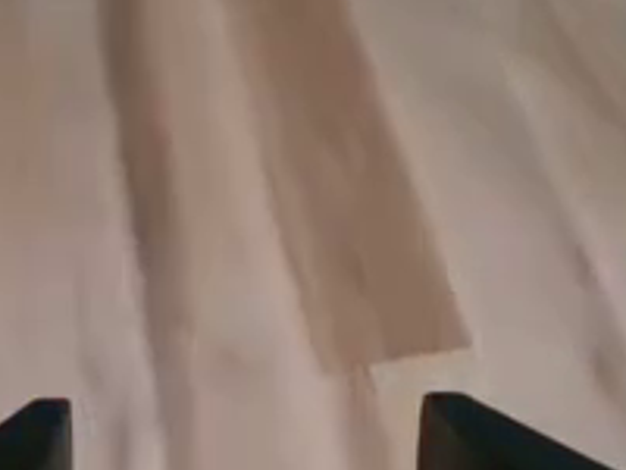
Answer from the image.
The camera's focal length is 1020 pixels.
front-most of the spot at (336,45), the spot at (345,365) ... the spot at (345,365)
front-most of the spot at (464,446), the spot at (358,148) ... the spot at (464,446)
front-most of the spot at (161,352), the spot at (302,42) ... the spot at (161,352)
